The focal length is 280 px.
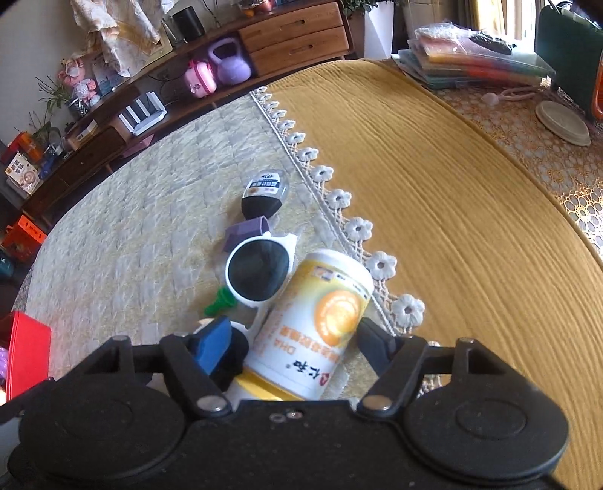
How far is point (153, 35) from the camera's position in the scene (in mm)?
991

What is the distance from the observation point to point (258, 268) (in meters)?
0.180

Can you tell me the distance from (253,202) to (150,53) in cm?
159.7

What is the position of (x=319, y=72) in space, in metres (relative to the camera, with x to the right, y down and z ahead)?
(0.035, -0.277, 0.354)

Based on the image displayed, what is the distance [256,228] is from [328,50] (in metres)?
1.387

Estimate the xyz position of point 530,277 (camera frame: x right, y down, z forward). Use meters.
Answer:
(0.159, 0.014, 0.141)

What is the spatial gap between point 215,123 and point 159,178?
115 millimetres

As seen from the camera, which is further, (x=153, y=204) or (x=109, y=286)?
(x=153, y=204)

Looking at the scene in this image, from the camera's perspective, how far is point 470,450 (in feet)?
0.119

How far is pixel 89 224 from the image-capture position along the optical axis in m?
0.343

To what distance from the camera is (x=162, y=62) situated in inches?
42.43

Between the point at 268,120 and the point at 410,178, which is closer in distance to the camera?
the point at 410,178

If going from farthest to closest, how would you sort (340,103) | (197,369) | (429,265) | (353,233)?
(340,103), (353,233), (429,265), (197,369)

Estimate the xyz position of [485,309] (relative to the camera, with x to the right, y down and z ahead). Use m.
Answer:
(0.118, 0.032, 0.144)

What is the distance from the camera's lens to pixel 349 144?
0.253 metres

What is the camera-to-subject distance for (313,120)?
29.2 cm

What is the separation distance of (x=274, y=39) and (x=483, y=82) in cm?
119.2

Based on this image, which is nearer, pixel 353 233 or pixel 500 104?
pixel 353 233

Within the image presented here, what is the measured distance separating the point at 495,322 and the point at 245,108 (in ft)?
1.269

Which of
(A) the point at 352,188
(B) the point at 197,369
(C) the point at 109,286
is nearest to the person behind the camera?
(B) the point at 197,369

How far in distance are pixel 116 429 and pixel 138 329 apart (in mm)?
203

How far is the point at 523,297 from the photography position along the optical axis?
137mm

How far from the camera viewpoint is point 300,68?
122.8cm
